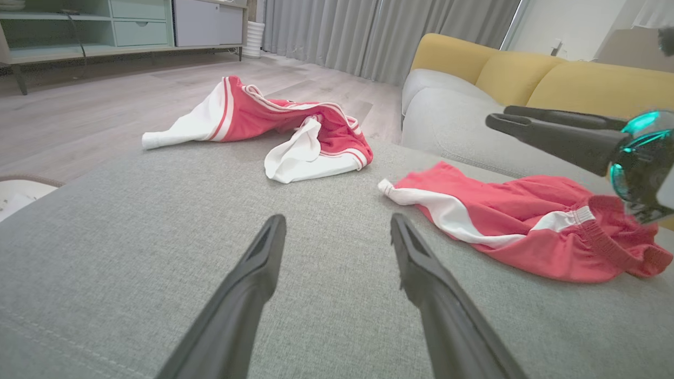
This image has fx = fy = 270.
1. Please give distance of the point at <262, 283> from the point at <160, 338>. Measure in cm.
14.0 cm
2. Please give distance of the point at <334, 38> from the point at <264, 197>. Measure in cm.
382.5 cm
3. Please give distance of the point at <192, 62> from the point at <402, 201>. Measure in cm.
272.3 cm
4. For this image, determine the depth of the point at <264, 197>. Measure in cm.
27.2 cm
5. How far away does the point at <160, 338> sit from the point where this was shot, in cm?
16.1 cm
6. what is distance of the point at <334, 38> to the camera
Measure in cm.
353.3 cm
